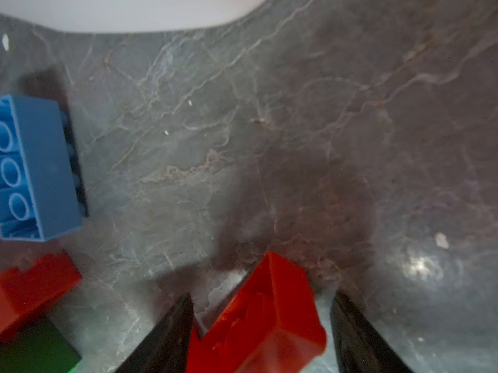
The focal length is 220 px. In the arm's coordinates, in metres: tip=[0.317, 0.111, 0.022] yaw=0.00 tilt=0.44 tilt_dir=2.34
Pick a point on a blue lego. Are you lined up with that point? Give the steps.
Blue lego: at (24, 149)
Where the gripper would land: (257, 307)
Gap right in the picture ≈ -0.105 m
Gap up in the picture ≈ 0.063 m
Picture right, in the arm's axes = (cos(yaw), sin(yaw)) = (cos(0.00), sin(0.00)) = (1.000, 0.000)
Picture up, in the arm's axes = (-sin(yaw), cos(yaw)) = (0.000, 1.000)
Move = gap right · picture right + gap up · picture up = -0.105 · (1.000, 0.000) + 0.063 · (0.000, 1.000) = (-0.105, 0.063) m
New position = tip + move = (0.317, 0.111) + (-0.105, 0.063) = (0.212, 0.174) m
Length of the move = √((-0.105)² + 0.063²) = 0.122 m
Lined up (within 0.02 m)? 0.122 ≥ 0.02, so no
